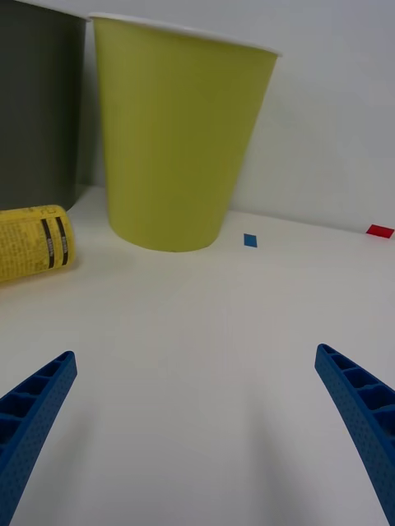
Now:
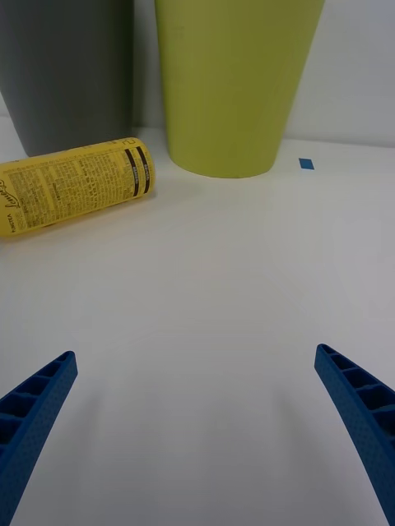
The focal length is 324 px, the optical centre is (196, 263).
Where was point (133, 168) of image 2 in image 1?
[48, 240]
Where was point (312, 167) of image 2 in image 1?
[255, 244]
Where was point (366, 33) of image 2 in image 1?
[310, 125]
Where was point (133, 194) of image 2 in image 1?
[48, 266]
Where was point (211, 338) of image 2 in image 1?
[85, 468]
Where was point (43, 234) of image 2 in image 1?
out of view
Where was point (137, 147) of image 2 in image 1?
[57, 217]
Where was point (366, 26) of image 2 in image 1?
[310, 119]
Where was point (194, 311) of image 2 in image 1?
[76, 426]
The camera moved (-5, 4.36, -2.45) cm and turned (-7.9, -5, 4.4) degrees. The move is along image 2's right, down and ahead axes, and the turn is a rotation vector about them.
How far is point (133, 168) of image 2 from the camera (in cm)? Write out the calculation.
Match in image 1: (48, 240)
Lens distortion: small
With the camera's turn undone = (48, 240) rotated by (7.9, 5, -4.4) degrees = (76, 206)
Shift in x = 76 − 133 = -57 px
Pixels from centre = 76 − 196 = -120 px
Depth = (focal length × move right − pixels from centre × move ahead) ÷ shift = (324 × (-5) − (-120) × (-2.45)) ÷ (-57) = (-1620 − 294) ÷ (-57) = -1914 ÷ (-57) = 33.6 cm
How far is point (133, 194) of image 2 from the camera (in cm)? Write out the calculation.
Match in image 1: (48, 266)
Lens distortion: small
With the camera's turn undone = (48, 266) rotated by (7.9, 5, -4.4) degrees = (79, 232)
Shift in x = 79 − 133 = -54 px
Pixels from centre = 79 − 196 = -117 px
Depth = (focal length × move right − pixels from centre × move ahead) ÷ shift = (324 × (-5) − (-117) × (-2.45)) ÷ (-54) = (-1620 − 286.65) ÷ (-54) = -1906.65 ÷ (-54) = 35.3 cm
